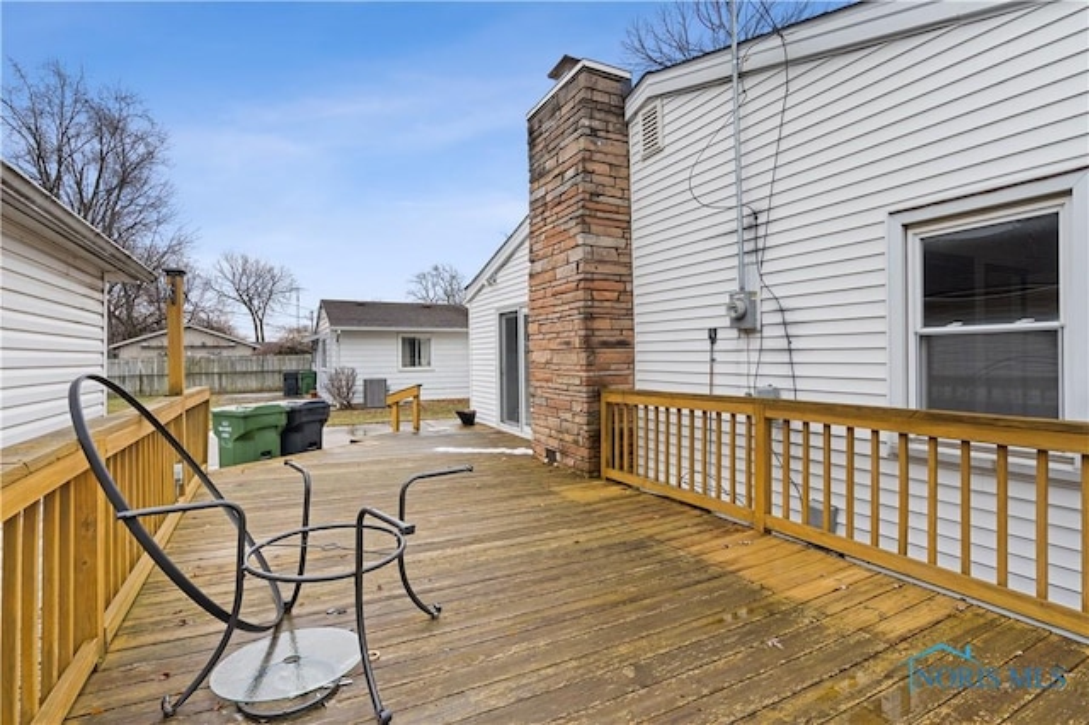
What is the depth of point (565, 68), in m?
5.637
